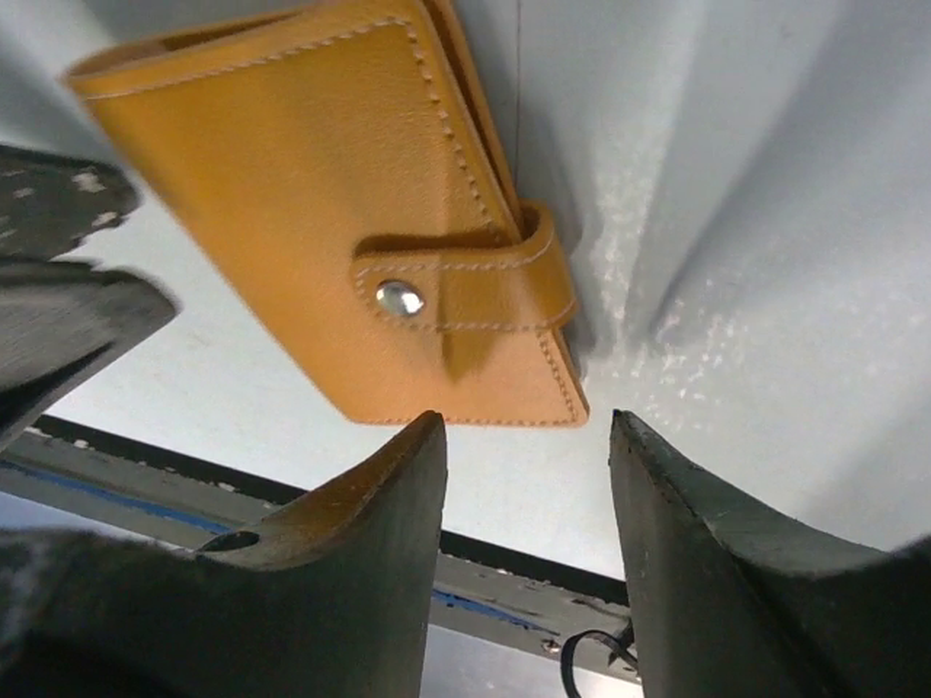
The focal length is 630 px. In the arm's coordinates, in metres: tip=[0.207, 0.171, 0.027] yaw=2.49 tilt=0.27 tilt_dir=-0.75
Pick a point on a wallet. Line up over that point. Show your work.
Wallet: at (298, 124)
Going straight down, the gripper lands at: (531, 409)
Error right in the picture ≈ -0.037 m
Error up in the picture ≈ 0.073 m
Picture right, in the arm's axes = (cos(yaw), sin(yaw)) = (cos(2.49), sin(2.49)) = (-0.795, 0.606)
Picture up, in the arm's axes = (-sin(yaw), cos(yaw)) = (-0.606, -0.795)
Move = error right × picture right + error up × picture up = -0.037 × (-0.795, 0.606) + 0.073 × (-0.606, -0.795) = (-0.015, -0.080) m
Goal = tip + move = (0.207, 0.171) + (-0.015, -0.080) = (0.192, 0.091) m
Distance to move = √((-0.015)² + (-0.080)²) = 0.081 m
Lined up before the move (within 0.02 m)? 0.081 ≥ 0.02, so no
